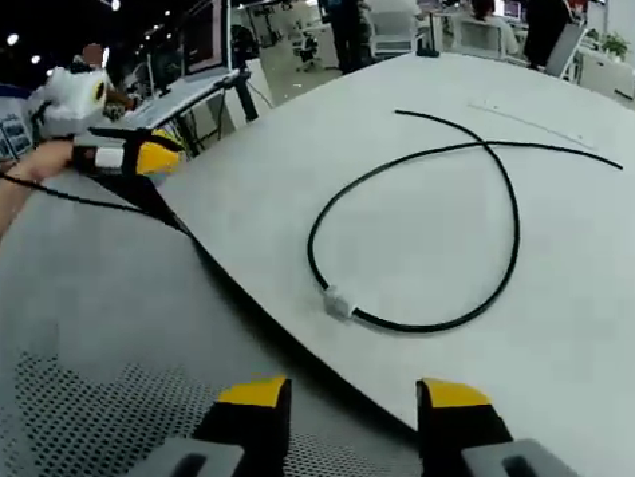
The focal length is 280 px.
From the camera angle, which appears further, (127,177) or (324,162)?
(324,162)

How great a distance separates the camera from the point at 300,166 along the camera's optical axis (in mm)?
435

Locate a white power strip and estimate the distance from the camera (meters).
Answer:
(525, 121), 0.412 meters

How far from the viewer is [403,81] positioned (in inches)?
24.78

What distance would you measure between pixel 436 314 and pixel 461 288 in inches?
1.46

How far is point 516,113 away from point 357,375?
22.74 inches

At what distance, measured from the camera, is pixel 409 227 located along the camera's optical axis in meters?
0.301

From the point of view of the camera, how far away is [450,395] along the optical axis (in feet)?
0.267

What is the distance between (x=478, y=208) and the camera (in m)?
0.295

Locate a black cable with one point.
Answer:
(484, 144)

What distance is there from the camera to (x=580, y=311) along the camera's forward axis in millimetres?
177

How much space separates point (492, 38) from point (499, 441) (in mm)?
2710

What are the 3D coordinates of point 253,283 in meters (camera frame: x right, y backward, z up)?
(-0.070, -0.301, -0.048)

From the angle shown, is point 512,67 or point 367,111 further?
point 512,67

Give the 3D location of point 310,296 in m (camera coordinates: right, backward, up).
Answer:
(-0.008, -0.273, -0.057)

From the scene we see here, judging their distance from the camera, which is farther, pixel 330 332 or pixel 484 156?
pixel 484 156

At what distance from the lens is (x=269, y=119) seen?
61.1 centimetres

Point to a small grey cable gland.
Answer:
(339,302)

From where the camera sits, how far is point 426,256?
0.270 m

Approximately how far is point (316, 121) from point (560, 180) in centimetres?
45.6
